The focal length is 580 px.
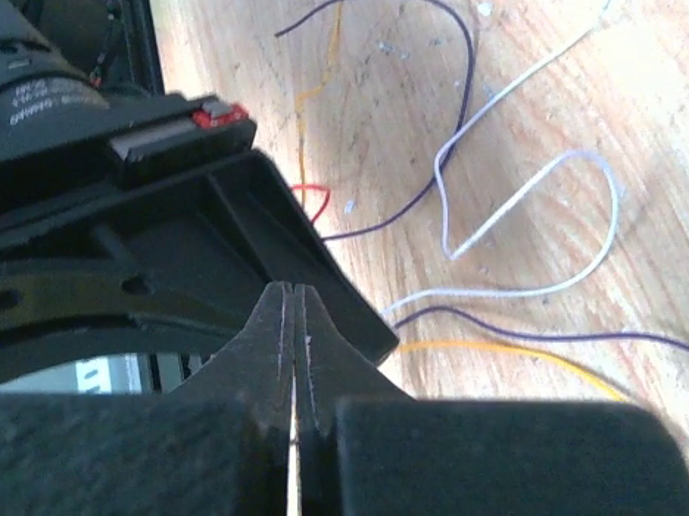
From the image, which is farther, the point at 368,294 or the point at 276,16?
the point at 276,16

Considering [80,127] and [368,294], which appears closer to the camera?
[80,127]

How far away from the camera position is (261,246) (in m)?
0.181

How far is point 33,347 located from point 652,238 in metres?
0.202

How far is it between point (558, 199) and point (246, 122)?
0.401ft

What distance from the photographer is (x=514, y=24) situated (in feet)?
0.792

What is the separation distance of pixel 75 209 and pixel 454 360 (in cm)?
15.9

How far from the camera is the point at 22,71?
0.174 meters

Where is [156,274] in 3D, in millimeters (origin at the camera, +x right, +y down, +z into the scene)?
(-52, 4, 158)

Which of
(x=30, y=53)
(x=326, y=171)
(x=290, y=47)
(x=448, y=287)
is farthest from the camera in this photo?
(x=290, y=47)

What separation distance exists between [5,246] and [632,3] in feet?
0.741

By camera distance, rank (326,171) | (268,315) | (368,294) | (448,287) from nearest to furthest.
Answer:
1. (268,315)
2. (448,287)
3. (368,294)
4. (326,171)

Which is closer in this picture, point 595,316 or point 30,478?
point 30,478

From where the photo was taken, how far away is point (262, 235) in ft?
0.609

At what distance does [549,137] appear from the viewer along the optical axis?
0.750 ft

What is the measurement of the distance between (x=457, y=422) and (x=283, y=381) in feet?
0.181

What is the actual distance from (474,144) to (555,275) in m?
0.065

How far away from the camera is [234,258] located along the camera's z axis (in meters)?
0.176

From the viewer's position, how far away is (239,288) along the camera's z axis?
6.75 inches

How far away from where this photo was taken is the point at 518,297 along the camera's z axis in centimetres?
23.0

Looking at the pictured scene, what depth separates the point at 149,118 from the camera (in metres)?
0.167

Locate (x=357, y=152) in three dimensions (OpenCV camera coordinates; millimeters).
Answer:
(6, -52, 283)

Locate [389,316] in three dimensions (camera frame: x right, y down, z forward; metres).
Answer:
(0.020, 0.026, 0.263)
